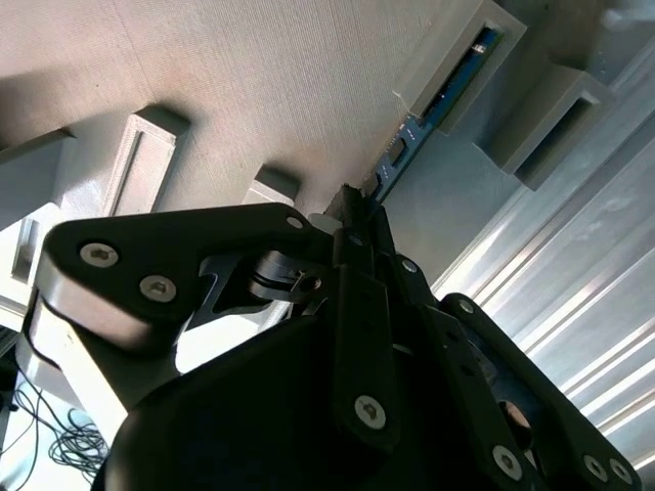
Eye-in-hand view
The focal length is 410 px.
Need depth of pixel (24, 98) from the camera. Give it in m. approx. 0.151 m
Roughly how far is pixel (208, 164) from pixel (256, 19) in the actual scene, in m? approx. 0.055 m
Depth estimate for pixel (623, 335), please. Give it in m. approx. 0.197 m
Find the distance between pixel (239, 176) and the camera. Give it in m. approx. 0.160 m
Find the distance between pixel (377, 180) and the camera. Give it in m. approx. 0.146 m
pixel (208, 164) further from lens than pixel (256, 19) yes
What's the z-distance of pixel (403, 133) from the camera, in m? approx. 0.136 m
